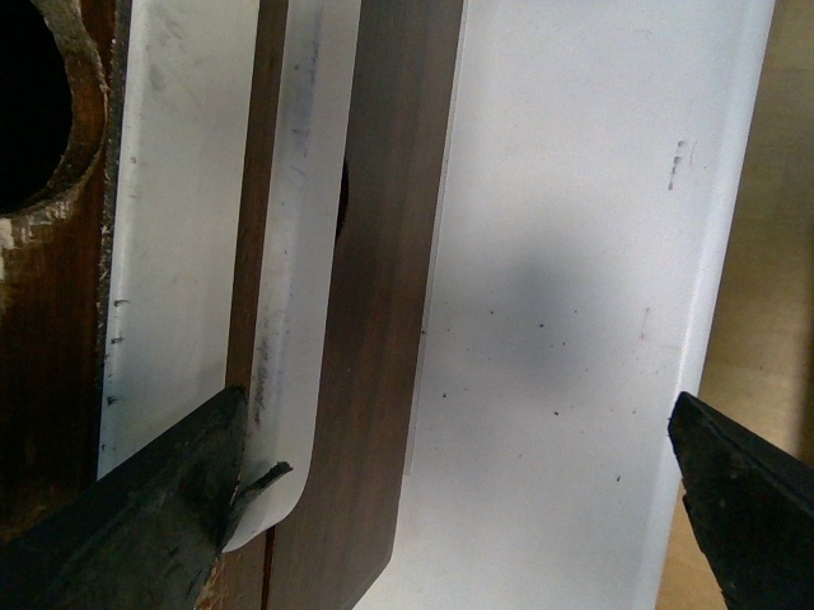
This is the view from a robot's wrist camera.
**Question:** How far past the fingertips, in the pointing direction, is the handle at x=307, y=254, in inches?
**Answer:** 0.3in.

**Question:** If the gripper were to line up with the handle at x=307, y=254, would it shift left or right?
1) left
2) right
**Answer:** 1

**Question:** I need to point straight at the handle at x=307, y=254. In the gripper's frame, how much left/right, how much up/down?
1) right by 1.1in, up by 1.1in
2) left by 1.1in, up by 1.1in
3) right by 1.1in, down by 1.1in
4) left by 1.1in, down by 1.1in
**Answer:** 2

